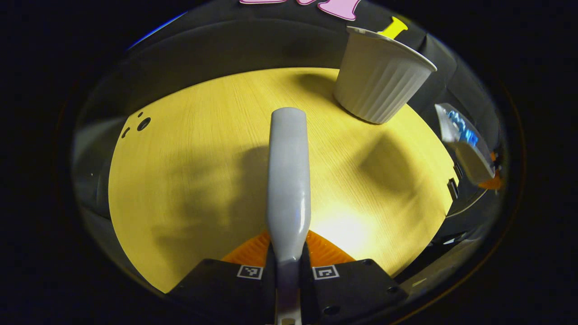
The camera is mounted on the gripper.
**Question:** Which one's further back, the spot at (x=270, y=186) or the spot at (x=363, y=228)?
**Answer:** spot at (x=363, y=228)

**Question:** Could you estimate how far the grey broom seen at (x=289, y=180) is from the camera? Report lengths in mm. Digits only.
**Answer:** 110

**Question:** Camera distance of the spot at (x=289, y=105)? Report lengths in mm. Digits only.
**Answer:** 245

